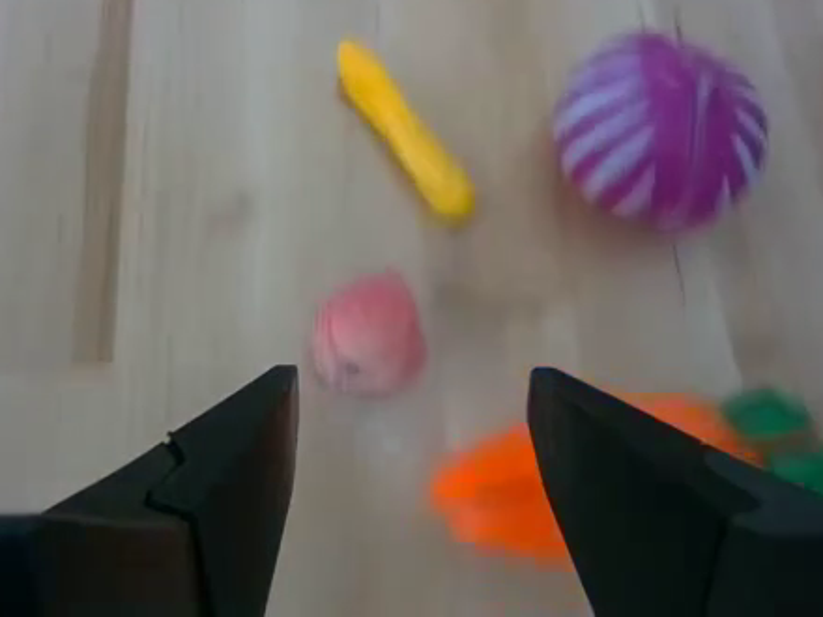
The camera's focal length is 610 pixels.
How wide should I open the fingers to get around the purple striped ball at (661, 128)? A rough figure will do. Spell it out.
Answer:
five centimetres
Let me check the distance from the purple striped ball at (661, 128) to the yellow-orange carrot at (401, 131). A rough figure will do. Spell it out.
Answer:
seven centimetres
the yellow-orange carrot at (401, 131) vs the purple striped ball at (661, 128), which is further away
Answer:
the yellow-orange carrot
